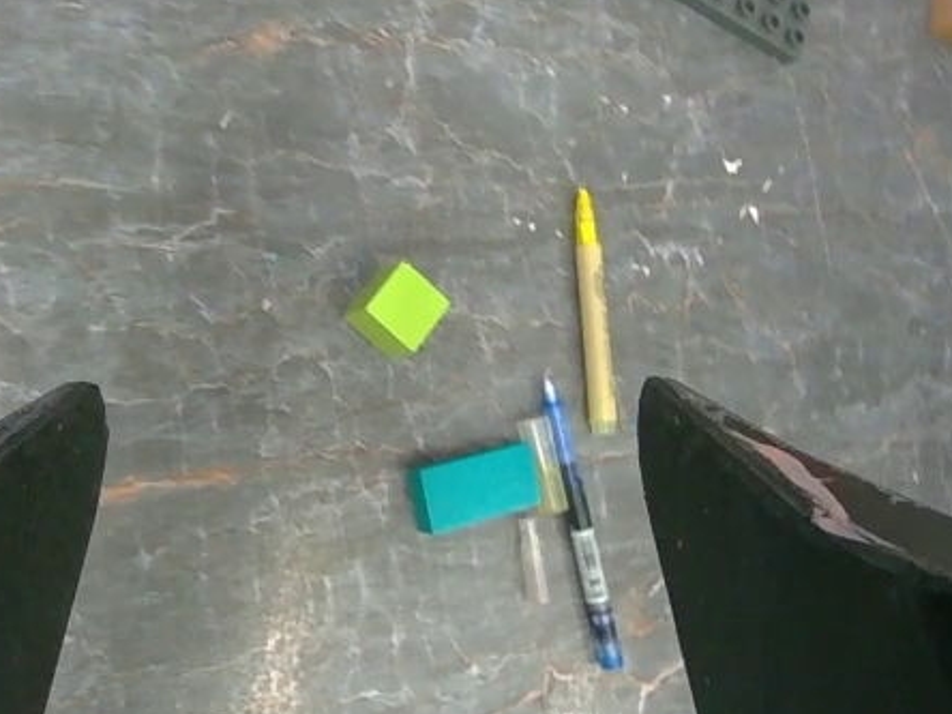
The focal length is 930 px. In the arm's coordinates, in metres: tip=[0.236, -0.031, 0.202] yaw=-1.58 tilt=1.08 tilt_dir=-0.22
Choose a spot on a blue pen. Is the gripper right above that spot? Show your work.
Blue pen: pixel (577, 526)
Going straight down, the gripper lands at: (170, 416)
Offset right in the picture: about 0.164 m
Offset up in the picture: about -0.045 m
Picture right, in the arm's axes = (cos(yaw), sin(yaw)) = (cos(-1.58), sin(-1.58)) = (-0.009, -1.000)
Picture up, in the arm's axes = (-sin(yaw), cos(yaw)) = (1.000, -0.009)
Move = offset right * picture right + offset up * picture up = 0.164 * (-0.009, -1.000) + (-0.045) * (1.000, -0.009) = (-0.046, -0.164) m
Target = tip + move = (0.236, -0.031) + (-0.046, -0.164) = (0.190, -0.195) m
Distance to move = sqrt((-0.046)^2 + (-0.164)^2) = 0.170 m
Lined up (within 0.02 m)? 0.170 >= 0.02, so no
